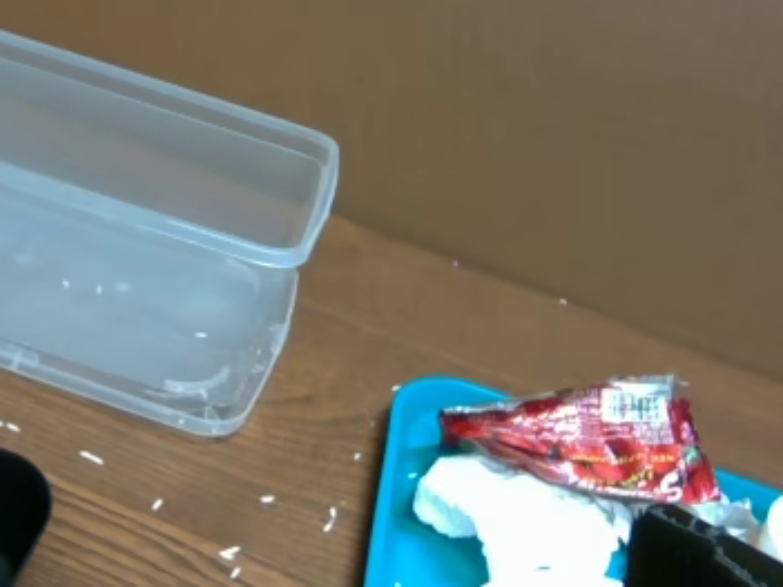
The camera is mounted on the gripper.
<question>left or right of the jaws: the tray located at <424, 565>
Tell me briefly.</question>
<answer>In this image, the tray located at <424, 565> sits on the gripper's right.</answer>
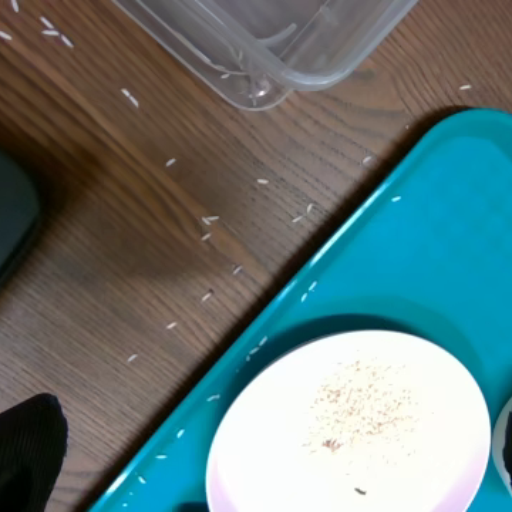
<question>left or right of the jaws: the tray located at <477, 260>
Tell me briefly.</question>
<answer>In this image, the tray located at <477, 260> sits on the gripper's right.</answer>
